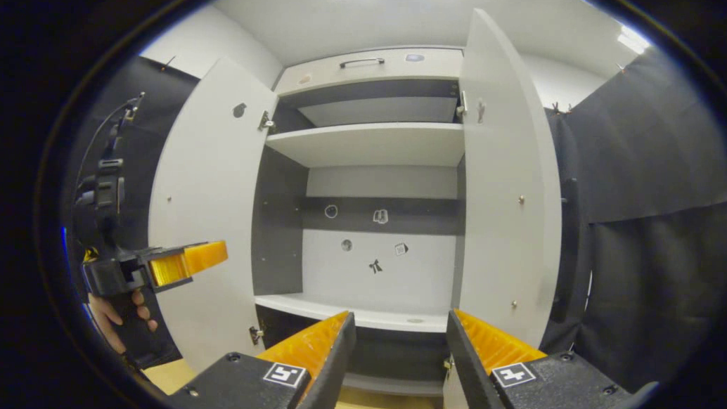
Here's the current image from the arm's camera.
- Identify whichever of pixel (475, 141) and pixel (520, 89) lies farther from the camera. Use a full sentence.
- Given pixel (475, 141) and pixel (520, 89), the farther one from the lens is pixel (475, 141).
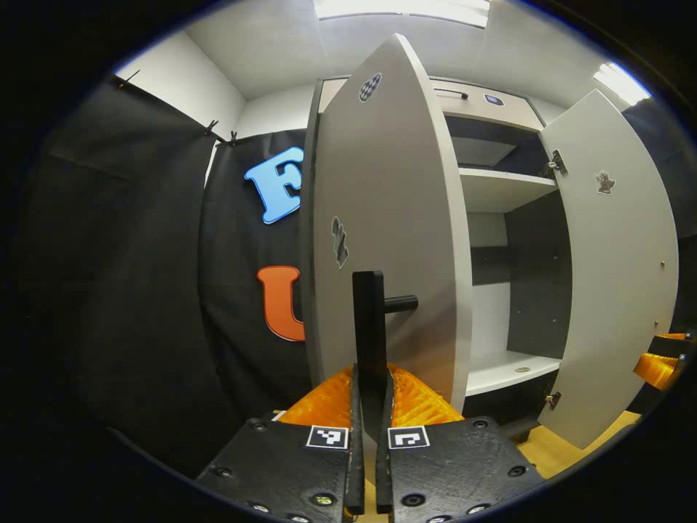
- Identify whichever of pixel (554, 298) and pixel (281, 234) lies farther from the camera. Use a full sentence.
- Given pixel (554, 298) and pixel (281, 234), the farther one from the lens is pixel (281, 234).
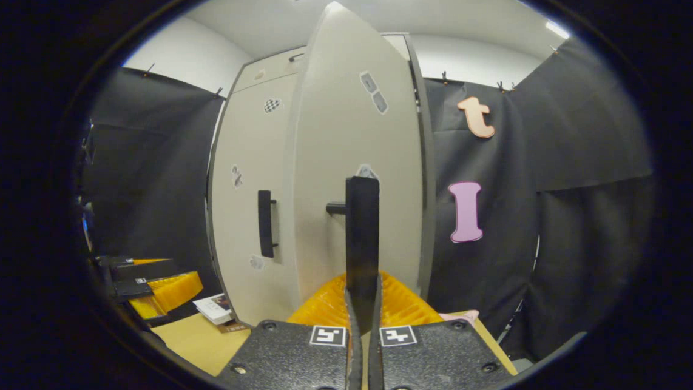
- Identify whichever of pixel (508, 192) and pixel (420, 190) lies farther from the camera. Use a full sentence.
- Given pixel (508, 192) and pixel (420, 190), the farther one from the lens is pixel (508, 192).
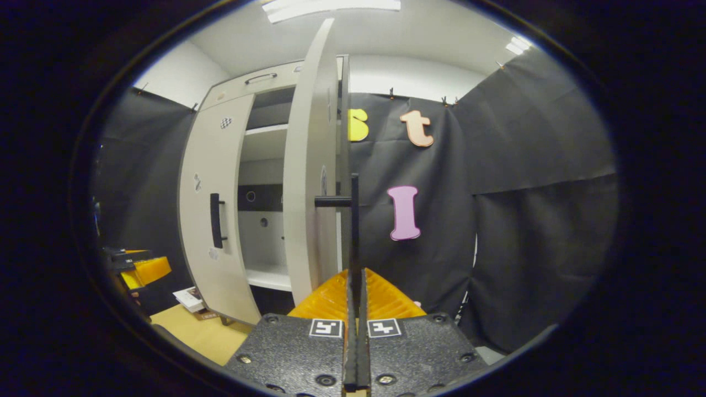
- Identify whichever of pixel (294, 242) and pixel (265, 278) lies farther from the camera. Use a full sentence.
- Given pixel (294, 242) and pixel (265, 278), the farther one from the lens is pixel (265, 278).
